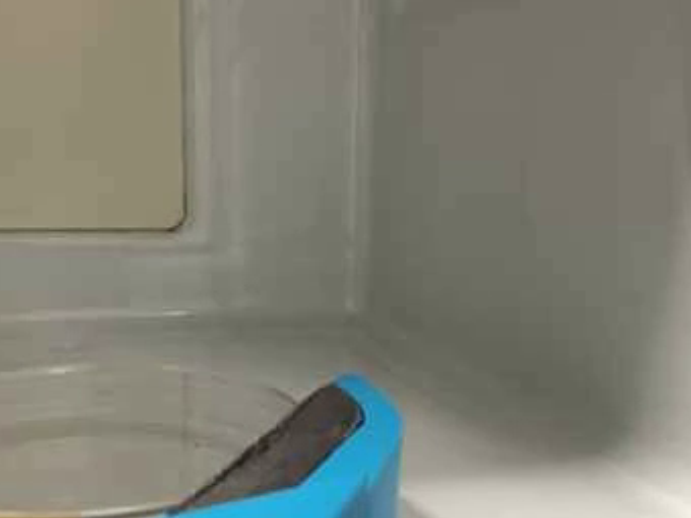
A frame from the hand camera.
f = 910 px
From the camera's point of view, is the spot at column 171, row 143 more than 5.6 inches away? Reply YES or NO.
YES
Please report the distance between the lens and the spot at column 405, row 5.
13.1 inches, roughly.
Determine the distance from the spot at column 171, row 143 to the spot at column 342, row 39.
Around 2.9 inches.
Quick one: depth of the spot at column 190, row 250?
Around 14.1 inches.
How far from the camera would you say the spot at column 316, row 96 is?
Somewhere near 13.8 inches.
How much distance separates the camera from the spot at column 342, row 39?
The depth is 13.7 inches.
